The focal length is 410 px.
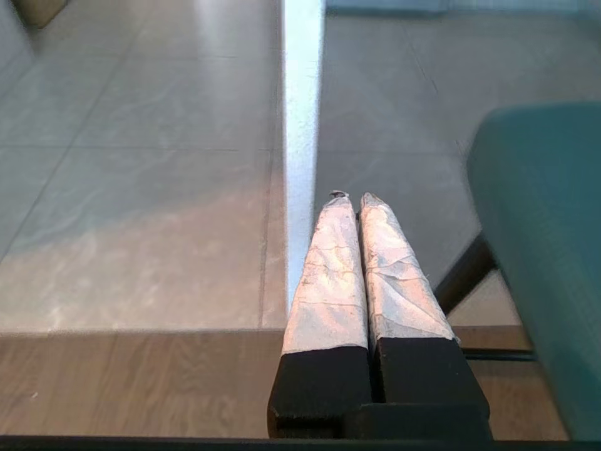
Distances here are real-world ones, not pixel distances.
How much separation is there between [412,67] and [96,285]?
1468 millimetres

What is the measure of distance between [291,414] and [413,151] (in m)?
1.37

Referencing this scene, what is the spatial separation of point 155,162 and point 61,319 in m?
0.54

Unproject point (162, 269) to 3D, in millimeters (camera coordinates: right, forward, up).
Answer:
(-331, 1001, -105)

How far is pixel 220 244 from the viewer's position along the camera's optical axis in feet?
3.48

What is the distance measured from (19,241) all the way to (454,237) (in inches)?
44.21

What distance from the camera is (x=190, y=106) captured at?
148.3cm

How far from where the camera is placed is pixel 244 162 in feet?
4.21

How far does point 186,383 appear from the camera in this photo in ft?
2.68

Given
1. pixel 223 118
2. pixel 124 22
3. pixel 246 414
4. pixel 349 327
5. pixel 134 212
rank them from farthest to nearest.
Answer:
pixel 124 22 > pixel 223 118 > pixel 134 212 > pixel 246 414 > pixel 349 327

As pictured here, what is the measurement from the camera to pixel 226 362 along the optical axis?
84.7 centimetres

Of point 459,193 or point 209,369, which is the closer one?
point 209,369

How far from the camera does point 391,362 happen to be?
0.252 ft

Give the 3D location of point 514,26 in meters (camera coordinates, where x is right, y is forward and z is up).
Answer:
(1.117, 2.082, 1.035)

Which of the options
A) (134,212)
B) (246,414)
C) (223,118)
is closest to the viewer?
(246,414)

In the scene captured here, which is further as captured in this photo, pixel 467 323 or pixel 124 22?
pixel 124 22

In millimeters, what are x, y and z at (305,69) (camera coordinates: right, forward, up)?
(6, 465, 177)

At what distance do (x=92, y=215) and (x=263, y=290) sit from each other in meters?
0.52

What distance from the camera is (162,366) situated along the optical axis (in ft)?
2.76

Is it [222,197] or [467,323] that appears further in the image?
[222,197]

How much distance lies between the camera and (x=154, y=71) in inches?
64.44

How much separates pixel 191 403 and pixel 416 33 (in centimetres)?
189.9

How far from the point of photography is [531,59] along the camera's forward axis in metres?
1.84
